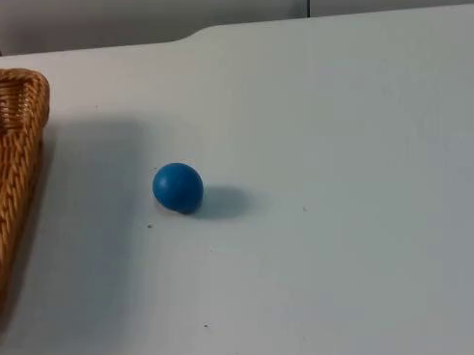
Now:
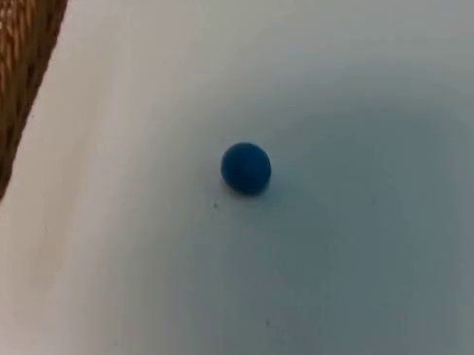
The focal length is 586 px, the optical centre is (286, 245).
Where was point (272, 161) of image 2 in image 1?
[205, 179]
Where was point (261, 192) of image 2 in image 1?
[195, 210]
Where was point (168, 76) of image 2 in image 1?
[98, 116]
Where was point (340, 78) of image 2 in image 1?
[266, 108]
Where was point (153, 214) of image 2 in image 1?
[86, 239]
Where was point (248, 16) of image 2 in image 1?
[175, 62]
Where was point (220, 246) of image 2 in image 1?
[157, 262]
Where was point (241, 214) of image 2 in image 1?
[177, 232]
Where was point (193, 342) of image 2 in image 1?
out of view
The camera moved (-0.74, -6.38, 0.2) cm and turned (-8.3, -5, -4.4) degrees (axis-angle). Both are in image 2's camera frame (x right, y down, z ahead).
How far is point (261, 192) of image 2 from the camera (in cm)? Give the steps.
In image 1: (195, 210)
Lens distortion: small
With the camera's turn undone = (195, 210) rotated by (8.3, 5, 4.4) degrees = (252, 119)
Shift in y = 119 − 192 = -73 px
Pixels from centre = 119 − 245 = -126 px
Depth = (focal length × move down − pixels from centre × move ahead) ÷ shift = (586 × (-6.38) − (-126) × 0.2) ÷ (-73) = (-3738.68 − (-25.2)) ÷ (-73) = -3713.48 ÷ (-73) = 50.9 cm
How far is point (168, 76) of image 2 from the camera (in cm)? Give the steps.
In image 1: (98, 116)
Lens distortion: small
With the camera's turn undone = (98, 116) rotated by (8.3, 5, 4.4) degrees = (160, 15)
Shift in y = 15 − 76 = -61 px
Pixels from centre = 15 − 245 = -230 px
Depth = (focal length × move down − pixels from centre × move ahead) ÷ shift = (586 × (-6.38) − (-230) × 0.2) ÷ (-61) = (-3738.68 − (-46)) ÷ (-61) = -3692.68 ÷ (-61) = 60.5 cm
